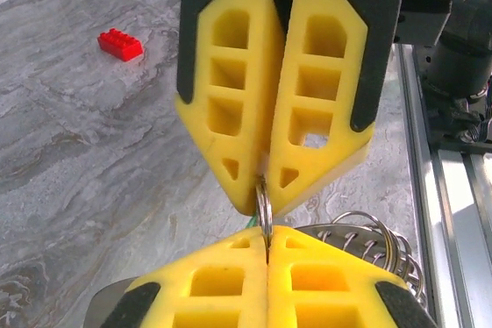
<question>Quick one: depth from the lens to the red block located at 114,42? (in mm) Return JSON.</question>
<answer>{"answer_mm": 484}</answer>
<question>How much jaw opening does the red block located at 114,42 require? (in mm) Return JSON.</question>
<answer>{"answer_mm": 34}</answer>
